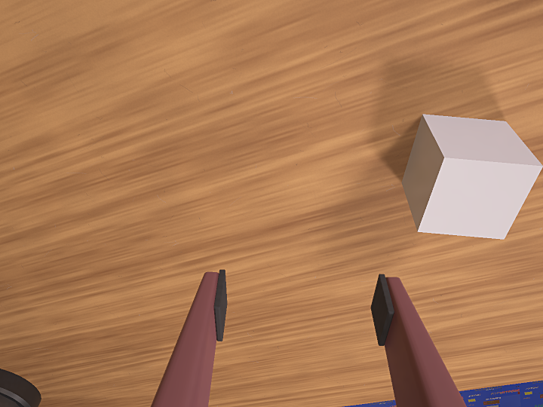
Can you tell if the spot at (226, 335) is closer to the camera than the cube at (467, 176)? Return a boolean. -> False
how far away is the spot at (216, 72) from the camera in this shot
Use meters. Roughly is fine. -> 0.24 meters from the camera.
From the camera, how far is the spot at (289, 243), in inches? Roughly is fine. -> Close to 12 inches.
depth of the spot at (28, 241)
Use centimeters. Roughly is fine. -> Somewhere near 32 centimeters.
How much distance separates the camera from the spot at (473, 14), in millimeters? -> That's 211 millimeters.
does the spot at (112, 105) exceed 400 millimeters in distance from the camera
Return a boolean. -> False
